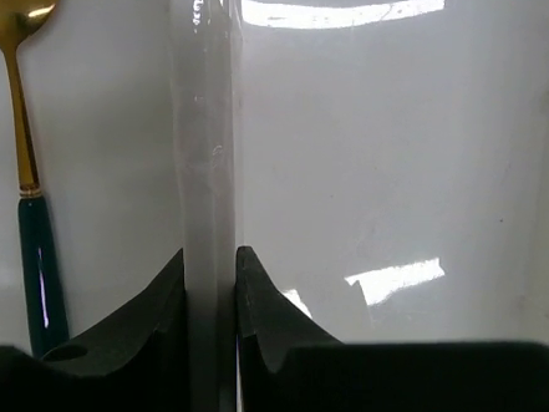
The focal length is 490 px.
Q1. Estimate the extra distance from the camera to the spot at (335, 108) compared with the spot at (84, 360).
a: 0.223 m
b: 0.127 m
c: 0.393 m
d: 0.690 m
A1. b

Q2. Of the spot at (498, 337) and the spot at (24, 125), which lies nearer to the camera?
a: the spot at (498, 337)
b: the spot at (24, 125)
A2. b

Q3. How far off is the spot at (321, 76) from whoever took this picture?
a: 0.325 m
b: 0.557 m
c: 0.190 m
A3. c

